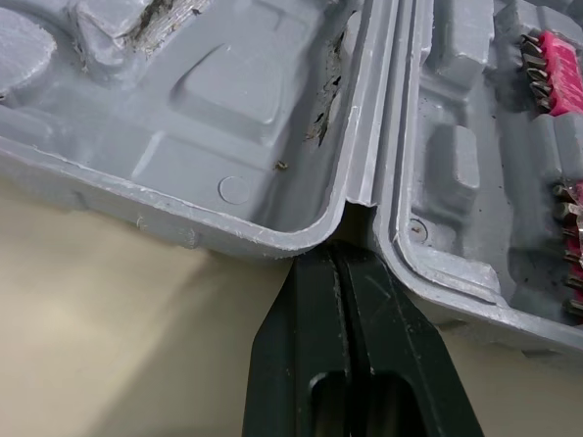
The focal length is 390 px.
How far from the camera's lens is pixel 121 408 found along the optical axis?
0.257 feet

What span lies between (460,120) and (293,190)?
0.076 m

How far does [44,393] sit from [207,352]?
0.106ft

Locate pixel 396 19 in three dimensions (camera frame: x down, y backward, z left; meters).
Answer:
(-0.058, -0.111, -0.031)

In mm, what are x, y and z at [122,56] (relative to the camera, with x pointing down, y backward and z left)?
(-41, -98, 43)

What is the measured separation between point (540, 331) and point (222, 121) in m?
0.089

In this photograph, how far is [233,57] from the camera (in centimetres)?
11.7

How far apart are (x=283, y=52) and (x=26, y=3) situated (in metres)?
0.070

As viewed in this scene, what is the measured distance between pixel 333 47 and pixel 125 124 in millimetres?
68

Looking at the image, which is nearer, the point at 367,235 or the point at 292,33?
the point at 367,235

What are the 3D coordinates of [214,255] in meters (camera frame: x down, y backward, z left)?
(0.009, -0.094, 0.019)

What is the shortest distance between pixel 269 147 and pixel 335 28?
0.182 feet

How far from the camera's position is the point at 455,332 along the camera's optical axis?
3.55 inches

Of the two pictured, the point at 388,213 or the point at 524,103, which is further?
the point at 524,103

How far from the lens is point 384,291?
0.068 metres

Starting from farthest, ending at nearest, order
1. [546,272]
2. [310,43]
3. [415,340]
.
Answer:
[310,43] → [546,272] → [415,340]

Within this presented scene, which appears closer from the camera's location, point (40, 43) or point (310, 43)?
point (40, 43)

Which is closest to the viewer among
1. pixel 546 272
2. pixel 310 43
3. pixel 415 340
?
pixel 415 340

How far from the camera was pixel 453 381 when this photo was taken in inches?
2.18

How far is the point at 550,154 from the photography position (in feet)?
0.389

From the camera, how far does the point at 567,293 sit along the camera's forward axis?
0.314ft

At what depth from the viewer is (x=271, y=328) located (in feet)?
0.216

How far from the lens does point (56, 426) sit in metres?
0.074
